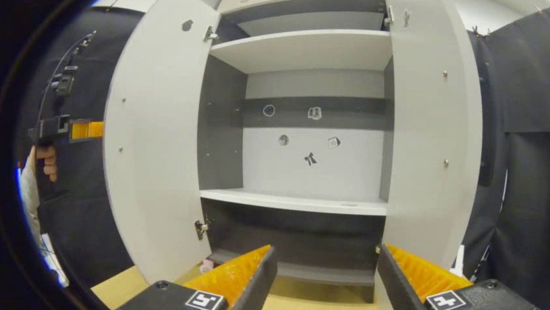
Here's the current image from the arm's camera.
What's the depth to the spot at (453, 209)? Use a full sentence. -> As far as I can tell, the spot at (453, 209) is 11.8 cm from the camera.
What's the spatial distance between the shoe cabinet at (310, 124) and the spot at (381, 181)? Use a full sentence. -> A string stretched from the shoe cabinet at (310, 124) to the spot at (381, 181) would measure 30.9 cm.
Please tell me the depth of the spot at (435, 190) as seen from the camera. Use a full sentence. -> Looking through the camera, the spot at (435, 190) is about 16.2 cm away.
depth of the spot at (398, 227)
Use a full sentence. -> From the lens, the spot at (398, 227) is about 28.1 cm away.
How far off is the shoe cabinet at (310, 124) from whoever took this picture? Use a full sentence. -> The range from the camera to the shoe cabinet at (310, 124) is 67.0 cm.
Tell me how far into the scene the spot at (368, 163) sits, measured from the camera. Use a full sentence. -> From the lens, the spot at (368, 163) is about 60.4 cm away.
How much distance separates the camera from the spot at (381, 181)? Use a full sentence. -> As far as I can tell, the spot at (381, 181) is 58.1 cm from the camera.
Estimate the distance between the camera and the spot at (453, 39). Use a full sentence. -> From where the picture was taken, the spot at (453, 39) is about 10.5 cm away.
